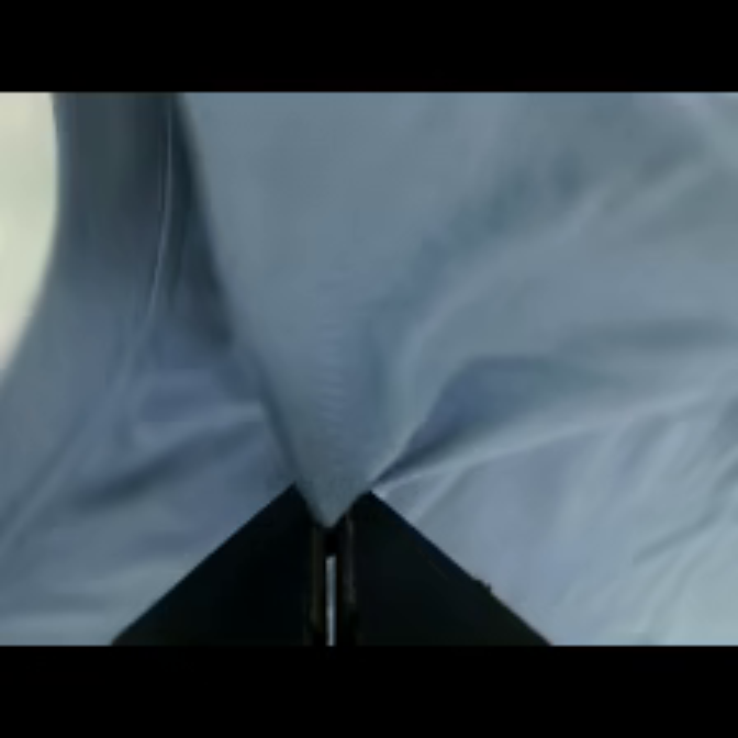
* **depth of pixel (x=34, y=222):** 6.4 inches
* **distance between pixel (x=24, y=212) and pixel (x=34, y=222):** 0.1 inches
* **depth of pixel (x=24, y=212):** 6.3 inches
